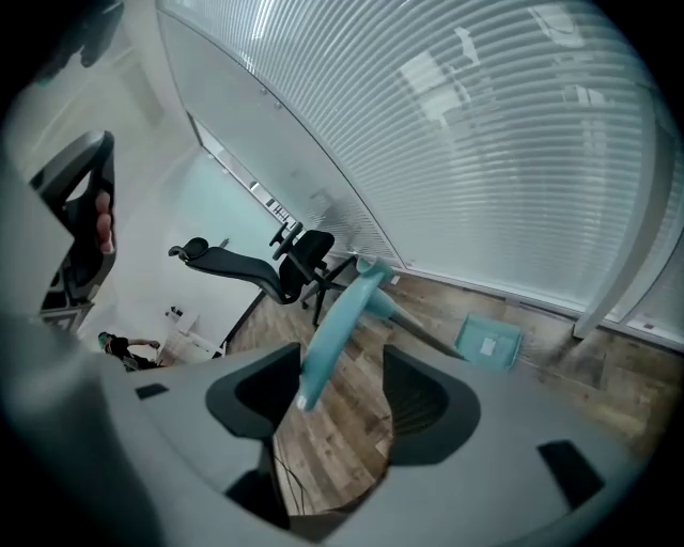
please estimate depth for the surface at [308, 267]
89.6 cm
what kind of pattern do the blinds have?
thin parallel stripes from the slats
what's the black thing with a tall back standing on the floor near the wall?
it's a black office chair.
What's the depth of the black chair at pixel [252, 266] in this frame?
99.1 cm
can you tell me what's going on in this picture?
a gripper is holding a teal object with a long handle over a wood-look floor, with a black office chair, a teal tray and a wall of blinds behind glass in view.
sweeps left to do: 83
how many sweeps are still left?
there are 83 sweeps left to do.
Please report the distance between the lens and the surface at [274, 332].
150.8 cm
